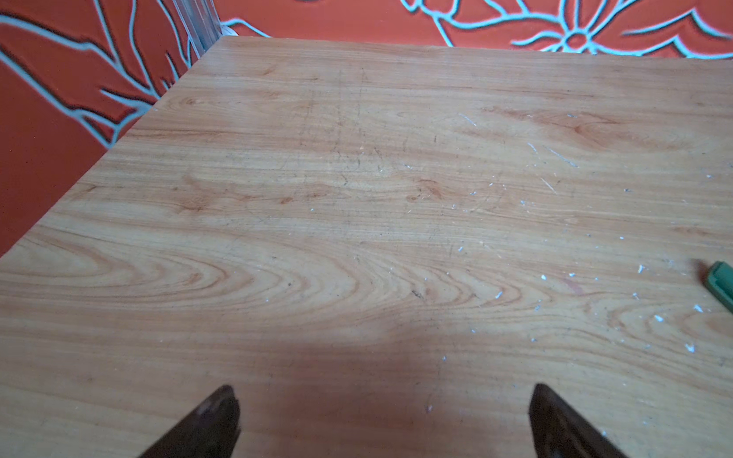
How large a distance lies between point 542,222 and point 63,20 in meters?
0.428

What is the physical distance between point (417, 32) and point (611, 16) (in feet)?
0.765

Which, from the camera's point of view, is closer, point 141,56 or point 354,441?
point 354,441

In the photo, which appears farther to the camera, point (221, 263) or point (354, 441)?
point (221, 263)

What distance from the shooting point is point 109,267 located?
0.679ft

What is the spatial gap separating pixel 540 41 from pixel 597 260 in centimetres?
31.9

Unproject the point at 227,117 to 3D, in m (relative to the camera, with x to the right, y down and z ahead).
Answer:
(-0.141, -0.107, 0.311)

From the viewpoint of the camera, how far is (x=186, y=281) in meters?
0.196

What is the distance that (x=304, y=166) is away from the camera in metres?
0.257

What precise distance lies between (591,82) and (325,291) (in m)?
0.360

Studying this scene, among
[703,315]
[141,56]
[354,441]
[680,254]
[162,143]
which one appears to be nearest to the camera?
[354,441]

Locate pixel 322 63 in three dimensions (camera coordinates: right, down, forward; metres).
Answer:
(-0.054, -0.193, 0.374)

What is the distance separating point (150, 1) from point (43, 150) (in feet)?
0.639

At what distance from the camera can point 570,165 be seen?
241 millimetres

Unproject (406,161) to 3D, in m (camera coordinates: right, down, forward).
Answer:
(0.035, -0.054, 0.253)

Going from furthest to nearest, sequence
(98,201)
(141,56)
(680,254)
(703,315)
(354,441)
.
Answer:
(141,56), (98,201), (680,254), (703,315), (354,441)

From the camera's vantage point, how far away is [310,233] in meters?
0.213

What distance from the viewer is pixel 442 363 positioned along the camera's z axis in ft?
0.511

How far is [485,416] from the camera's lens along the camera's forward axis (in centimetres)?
14.0

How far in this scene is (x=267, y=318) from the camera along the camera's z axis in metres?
0.177

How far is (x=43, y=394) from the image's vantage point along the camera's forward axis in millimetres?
160

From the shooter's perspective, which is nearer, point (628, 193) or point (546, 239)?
point (546, 239)

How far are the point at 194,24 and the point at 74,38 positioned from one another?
0.150 meters
